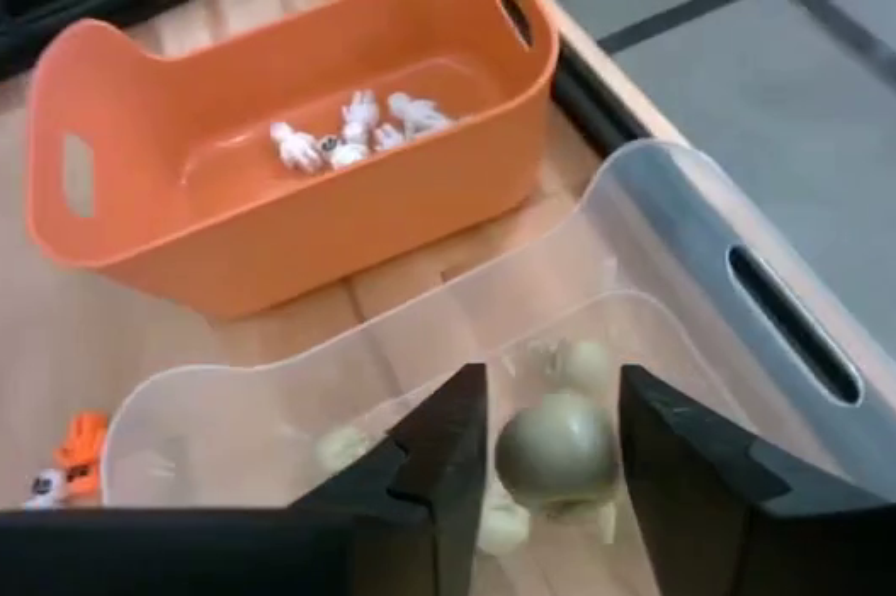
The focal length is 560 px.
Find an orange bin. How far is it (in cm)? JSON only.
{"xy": [221, 230], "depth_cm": 18.9}
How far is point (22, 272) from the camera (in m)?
0.289
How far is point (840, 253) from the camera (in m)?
1.155
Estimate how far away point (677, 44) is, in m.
1.485
